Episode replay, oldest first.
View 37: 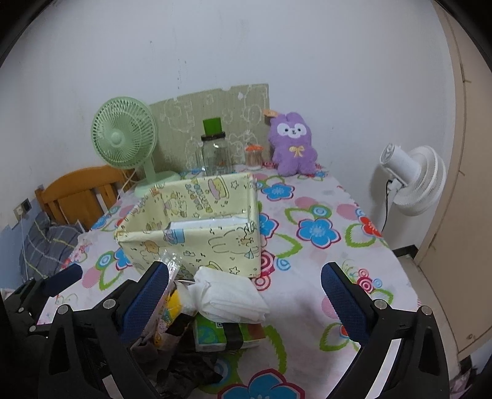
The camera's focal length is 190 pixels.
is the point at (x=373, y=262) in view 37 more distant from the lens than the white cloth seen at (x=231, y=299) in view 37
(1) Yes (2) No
1
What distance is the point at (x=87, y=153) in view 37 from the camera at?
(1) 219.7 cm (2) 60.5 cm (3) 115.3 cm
2
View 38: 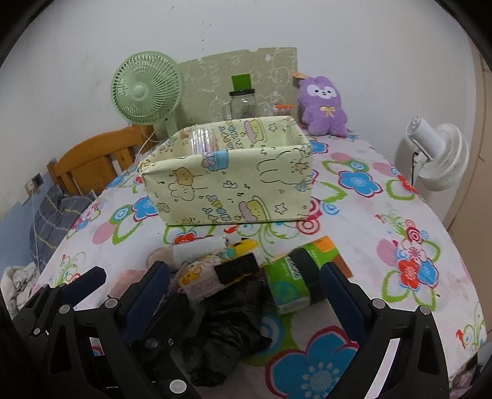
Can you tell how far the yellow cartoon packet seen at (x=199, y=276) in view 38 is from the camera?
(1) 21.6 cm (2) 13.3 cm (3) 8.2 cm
2
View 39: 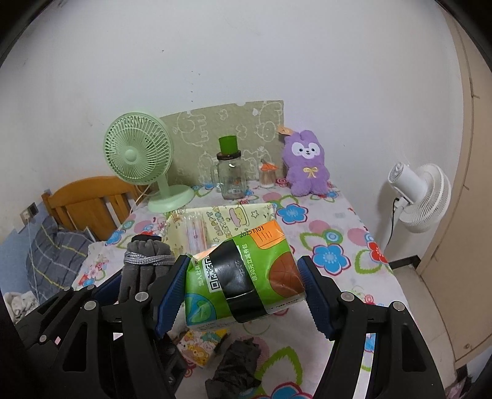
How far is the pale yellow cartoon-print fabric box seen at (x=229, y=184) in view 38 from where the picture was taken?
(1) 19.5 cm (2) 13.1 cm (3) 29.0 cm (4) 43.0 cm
1
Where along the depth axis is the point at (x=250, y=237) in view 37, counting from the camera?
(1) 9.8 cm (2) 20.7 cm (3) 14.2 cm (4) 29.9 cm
2
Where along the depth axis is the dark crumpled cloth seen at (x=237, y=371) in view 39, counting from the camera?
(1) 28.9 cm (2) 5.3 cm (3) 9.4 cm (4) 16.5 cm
4
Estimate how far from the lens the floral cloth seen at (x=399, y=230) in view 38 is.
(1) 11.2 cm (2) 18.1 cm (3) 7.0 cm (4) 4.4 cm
2
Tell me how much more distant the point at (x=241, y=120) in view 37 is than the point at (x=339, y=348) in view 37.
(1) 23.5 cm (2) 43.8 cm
2
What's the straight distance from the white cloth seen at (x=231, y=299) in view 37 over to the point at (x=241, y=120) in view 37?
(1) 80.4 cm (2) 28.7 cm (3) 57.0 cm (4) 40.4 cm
3
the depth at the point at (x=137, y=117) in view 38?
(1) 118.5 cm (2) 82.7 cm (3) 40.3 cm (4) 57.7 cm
3
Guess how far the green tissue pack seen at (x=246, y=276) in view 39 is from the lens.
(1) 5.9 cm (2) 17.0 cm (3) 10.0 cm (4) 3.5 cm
3
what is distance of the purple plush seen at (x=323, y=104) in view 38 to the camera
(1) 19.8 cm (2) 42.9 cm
2
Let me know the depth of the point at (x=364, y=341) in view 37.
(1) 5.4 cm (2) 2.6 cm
1
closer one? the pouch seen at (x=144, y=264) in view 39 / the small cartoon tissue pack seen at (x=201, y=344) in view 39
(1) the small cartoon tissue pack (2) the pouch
2
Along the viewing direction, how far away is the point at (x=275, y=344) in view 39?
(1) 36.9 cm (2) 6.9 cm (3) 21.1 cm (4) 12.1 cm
3
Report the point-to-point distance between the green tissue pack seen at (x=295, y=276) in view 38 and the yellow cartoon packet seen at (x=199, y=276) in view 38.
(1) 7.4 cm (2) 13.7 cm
1
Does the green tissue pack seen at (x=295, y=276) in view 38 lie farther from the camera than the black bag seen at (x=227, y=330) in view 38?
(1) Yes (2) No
1
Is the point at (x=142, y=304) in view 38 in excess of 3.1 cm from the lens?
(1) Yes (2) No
1
